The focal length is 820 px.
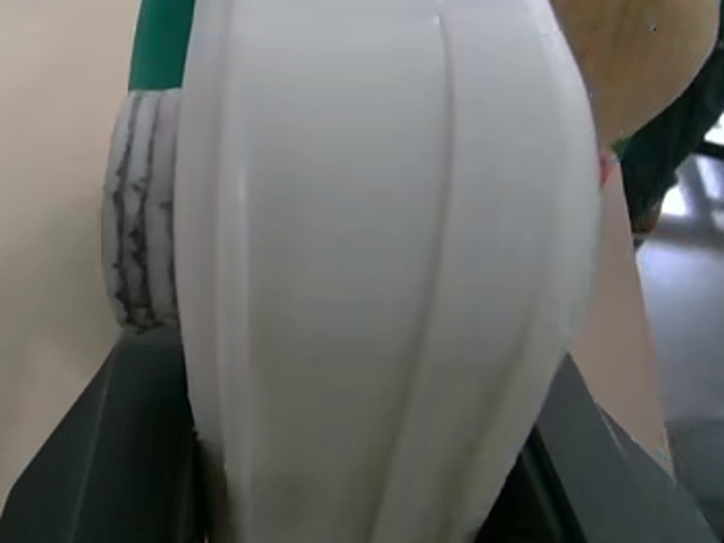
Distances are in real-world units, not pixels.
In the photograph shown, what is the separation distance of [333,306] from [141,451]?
2.0 centimetres

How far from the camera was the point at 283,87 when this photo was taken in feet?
0.178

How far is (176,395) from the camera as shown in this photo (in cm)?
6.6

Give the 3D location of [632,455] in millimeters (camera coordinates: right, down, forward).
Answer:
(21, 14, 66)

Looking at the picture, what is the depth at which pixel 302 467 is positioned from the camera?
0.061 meters

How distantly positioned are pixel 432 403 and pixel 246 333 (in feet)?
0.046

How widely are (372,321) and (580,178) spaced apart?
0.017 metres

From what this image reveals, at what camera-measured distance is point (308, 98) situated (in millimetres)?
54

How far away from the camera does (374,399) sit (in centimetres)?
5.7

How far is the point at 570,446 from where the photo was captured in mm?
65

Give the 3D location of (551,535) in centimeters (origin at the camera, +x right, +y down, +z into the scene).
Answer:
(1.3, 1.9, 6.0)

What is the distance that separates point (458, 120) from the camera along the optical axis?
0.055 m

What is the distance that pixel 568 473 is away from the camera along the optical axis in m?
0.063

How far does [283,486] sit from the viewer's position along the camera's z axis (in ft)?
0.203

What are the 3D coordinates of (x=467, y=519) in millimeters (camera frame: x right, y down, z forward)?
(8, 19, 65)
